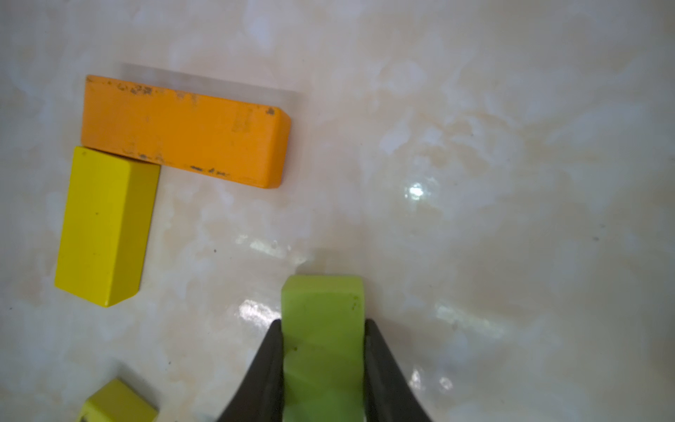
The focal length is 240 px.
In this picture, how far from the camera is the point at (551, 343)?
A) 4 cm
B) 9 cm
B
For this image, determine the depth of the point at (393, 219).
A) 7 cm
B) 9 cm
B
How far away does the point at (135, 304) sit from the point where this was shot?
A) 12 cm
B) 22 cm
C) 42 cm
D) 80 cm
A
Tell me how far into the scene the point at (420, 149) sits, measured from the camera.
A) 9 cm
B) 5 cm
C) 2 cm
D) 3 cm
A
distance from camera to the point at (439, 152)?
A) 39 cm
B) 19 cm
C) 81 cm
D) 9 cm
D
How far is the point at (298, 249) from where the picture was taken?
A) 5 cm
B) 10 cm
B
From this vantage point, how far off is the point at (238, 55)?
A) 6 cm
B) 10 cm
C) 16 cm
B
